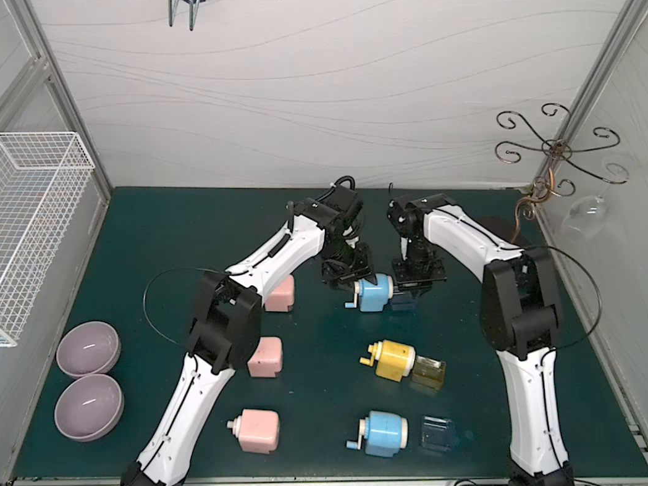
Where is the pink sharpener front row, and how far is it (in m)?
(257, 430), 0.772 m
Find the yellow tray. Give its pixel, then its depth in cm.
(429, 374), 90.7 cm
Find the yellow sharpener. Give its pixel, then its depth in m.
(393, 360), 0.851 m
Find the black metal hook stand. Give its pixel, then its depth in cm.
(559, 152), 86.4 cm
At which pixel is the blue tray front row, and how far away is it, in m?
(438, 433), 0.837 m
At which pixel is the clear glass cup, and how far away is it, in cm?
(587, 217), 88.6 cm
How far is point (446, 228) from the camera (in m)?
0.720
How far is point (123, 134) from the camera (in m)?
1.107
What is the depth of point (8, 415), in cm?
84.8
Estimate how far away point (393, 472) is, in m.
0.795
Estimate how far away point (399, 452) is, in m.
0.787
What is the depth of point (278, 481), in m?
0.793
